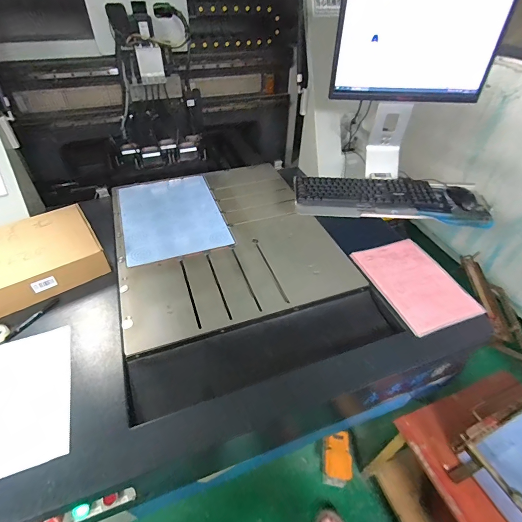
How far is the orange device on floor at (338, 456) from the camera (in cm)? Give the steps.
Endpoints: (338, 432), (340, 487)
True size ≈ 22.2 cm
Apparent size = sqrt((340 - 338)^2 + (487 - 432)^2) = 55 px
Focal length ≈ 320 px
Depth = focal length * true size / apparent size = 320 * 22.2 / 55 = 129.2 cm
